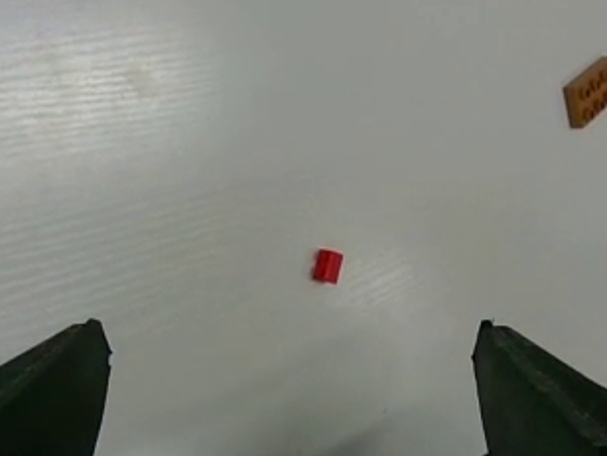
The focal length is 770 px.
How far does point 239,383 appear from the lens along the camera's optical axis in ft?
1.19

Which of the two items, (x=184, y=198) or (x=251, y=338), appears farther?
(x=251, y=338)

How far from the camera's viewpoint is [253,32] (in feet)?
1.16

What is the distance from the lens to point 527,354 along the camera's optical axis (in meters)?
0.12

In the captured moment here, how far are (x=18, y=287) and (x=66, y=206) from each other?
35mm

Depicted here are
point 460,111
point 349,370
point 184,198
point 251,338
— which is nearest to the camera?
point 184,198

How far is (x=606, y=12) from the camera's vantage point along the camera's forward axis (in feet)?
1.88

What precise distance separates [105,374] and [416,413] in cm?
32.5

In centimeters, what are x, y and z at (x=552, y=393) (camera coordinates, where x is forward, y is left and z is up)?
(10.4, -3.4, -2.3)

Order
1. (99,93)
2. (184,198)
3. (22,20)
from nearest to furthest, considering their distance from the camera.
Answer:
(22,20) → (99,93) → (184,198)

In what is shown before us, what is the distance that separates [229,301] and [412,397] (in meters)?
0.15

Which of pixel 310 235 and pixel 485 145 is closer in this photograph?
pixel 310 235

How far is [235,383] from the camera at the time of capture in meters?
0.36

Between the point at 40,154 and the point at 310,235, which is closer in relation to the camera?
the point at 40,154

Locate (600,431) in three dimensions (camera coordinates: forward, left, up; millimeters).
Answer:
(90, -35, -24)

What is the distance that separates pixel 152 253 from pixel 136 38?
88 millimetres

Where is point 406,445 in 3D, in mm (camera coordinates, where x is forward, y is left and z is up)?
(451, -61, -128)

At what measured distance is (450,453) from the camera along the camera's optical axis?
481mm

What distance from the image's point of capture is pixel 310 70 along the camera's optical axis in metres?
0.38

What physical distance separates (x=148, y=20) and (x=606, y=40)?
392 millimetres

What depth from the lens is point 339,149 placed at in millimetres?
397

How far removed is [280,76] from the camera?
14.47 inches

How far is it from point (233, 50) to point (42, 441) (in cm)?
25.8
